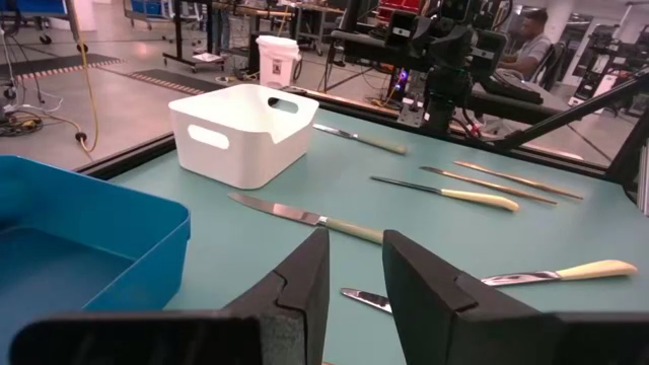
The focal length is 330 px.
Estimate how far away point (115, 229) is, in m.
0.269
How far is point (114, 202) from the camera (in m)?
0.258
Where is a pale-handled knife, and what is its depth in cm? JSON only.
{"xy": [609, 268], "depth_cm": 36.4}
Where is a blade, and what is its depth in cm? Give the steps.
Pixel: (278, 209)
Opposite edges: (229, 196), (319, 220)
Size in pixels = √((319 - 229)² + (220 - 196)²) = 93 px
Physical size ≈ 10.9 cm
Depth = focal length · physical size / size in pixels = 330 · 10.9 / 93 = 38.7 cm
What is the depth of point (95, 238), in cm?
27.8
